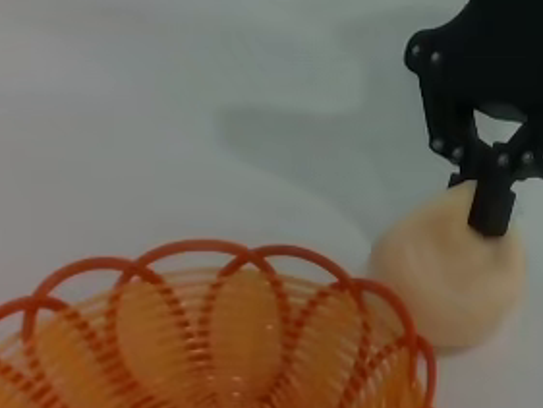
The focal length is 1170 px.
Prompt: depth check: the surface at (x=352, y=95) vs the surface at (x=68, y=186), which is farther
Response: surface at (x=352, y=95)

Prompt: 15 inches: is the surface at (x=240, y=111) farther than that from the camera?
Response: yes

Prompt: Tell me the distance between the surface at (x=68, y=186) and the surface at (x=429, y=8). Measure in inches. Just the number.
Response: 11.9

